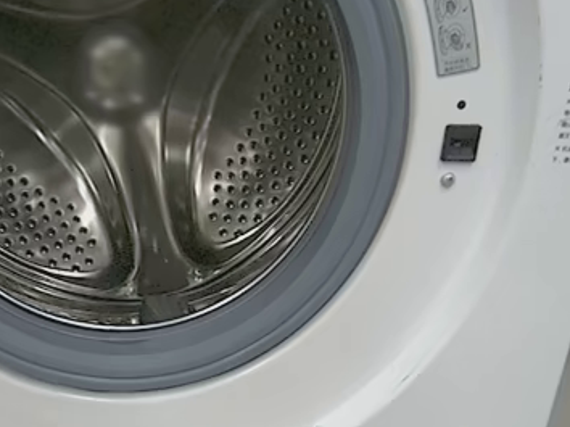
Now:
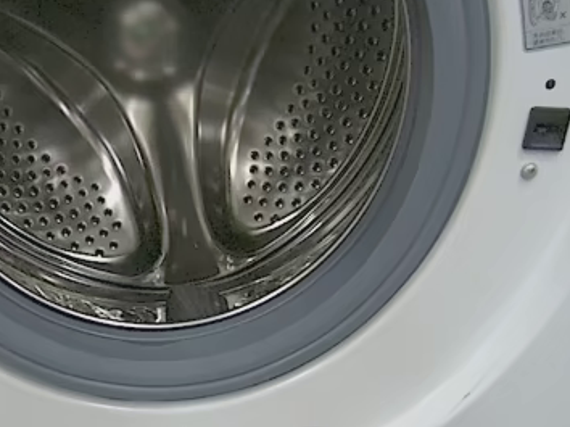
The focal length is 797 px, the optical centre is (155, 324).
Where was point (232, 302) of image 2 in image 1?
[198, 307]
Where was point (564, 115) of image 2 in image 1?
[474, 131]
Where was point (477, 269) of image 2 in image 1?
[409, 267]
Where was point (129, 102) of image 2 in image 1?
[100, 128]
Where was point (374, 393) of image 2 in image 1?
[324, 380]
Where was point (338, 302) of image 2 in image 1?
[289, 298]
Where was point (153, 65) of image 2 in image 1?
[122, 94]
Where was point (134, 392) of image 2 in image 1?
[110, 384]
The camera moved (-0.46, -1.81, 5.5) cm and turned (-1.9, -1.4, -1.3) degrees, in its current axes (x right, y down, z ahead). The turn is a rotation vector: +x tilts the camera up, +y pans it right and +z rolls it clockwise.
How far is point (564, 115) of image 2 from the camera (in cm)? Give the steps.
Same point in image 1: (474, 131)
Lens distortion: small
Corrected for the turn = (474, 131) rotated by (1.9, 1.4, 1.3) degrees = (504, 108)
Shift in x = 504 − 564 = -60 px
Pixels from centre = 504 − 155 = 349 px
Depth = (focal length × move right − pixels from centre × move ahead) ÷ shift = (797 × (-0.46) − 349 × 5.5) ÷ (-60) = (-366.62 − 1919.5) ÷ (-60) = -2286.12 ÷ (-60) = 38.1 cm
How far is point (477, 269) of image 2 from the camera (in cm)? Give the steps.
Same point in image 1: (409, 267)
Lens distortion: small
Corrected for the turn = (409, 267) rotated by (1.9, 1.4, 1.3) degrees = (433, 246)
Shift in x = 433 − 477 = -44 px
Pixels from centre = 433 − 155 = 278 px
Depth = (focal length × move right − pixels from centre × move ahead) ÷ shift = (797 × (-0.46) − 278 × 5.5) ÷ (-44) = (-366.62 − 1529) ÷ (-44) = -1895.62 ÷ (-44) = 43.1 cm
